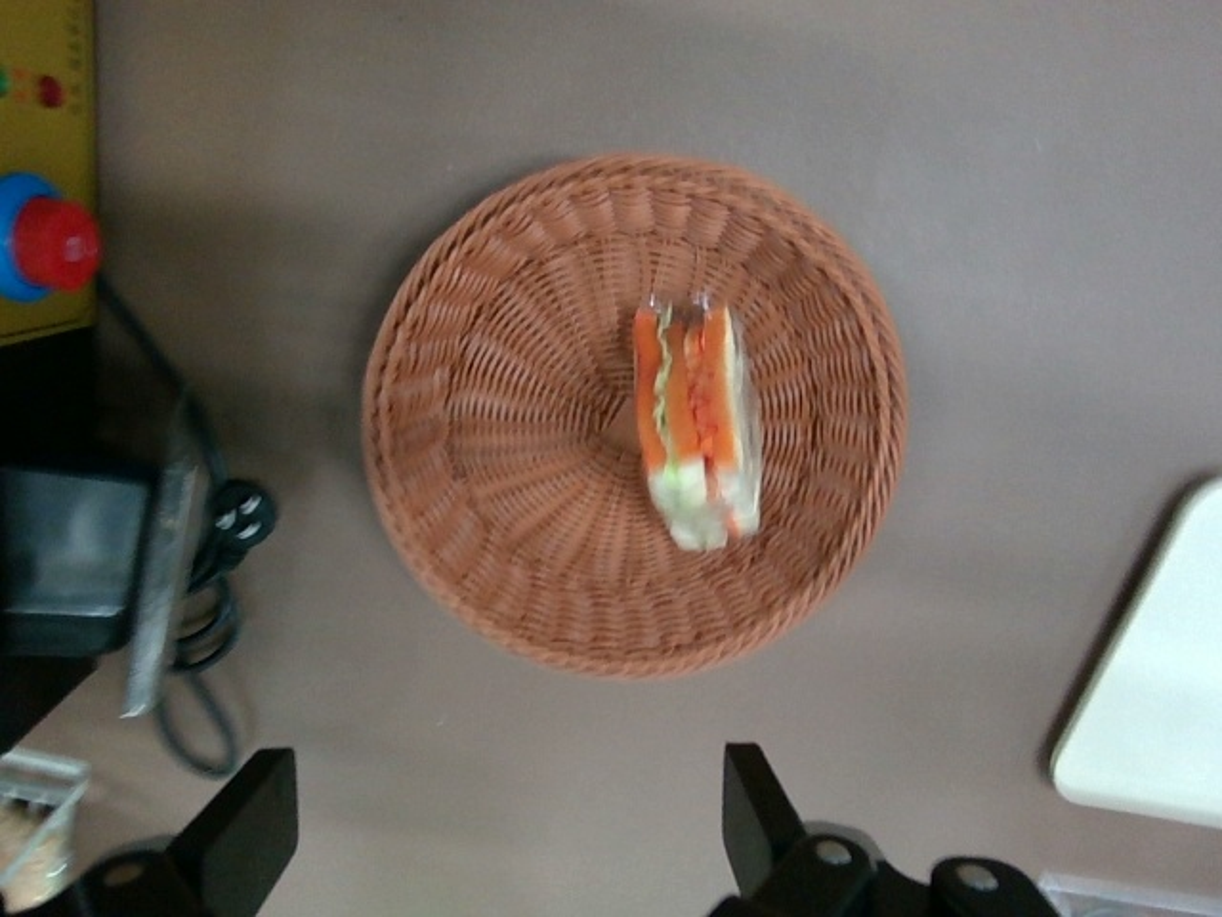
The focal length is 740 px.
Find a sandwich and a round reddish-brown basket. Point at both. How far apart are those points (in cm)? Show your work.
Sandwich: pixel (697, 421), depth ≈ 34.0 cm
Round reddish-brown basket: pixel (487, 440), depth ≈ 43.6 cm
Offset in the image plane ≈ 11.3 cm
Depth offset = 43.6 - 34.0 = 9.6 cm
Distance = √(offset in the image plane² + depth offset²) = √(11.3² + 9.6²) = 14.8 cm
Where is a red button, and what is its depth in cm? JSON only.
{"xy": [50, 239], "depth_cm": 32.8}
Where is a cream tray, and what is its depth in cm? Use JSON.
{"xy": [1156, 705], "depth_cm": 53.5}
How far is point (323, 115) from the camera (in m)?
0.388
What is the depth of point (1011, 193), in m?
0.417
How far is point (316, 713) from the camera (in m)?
0.512
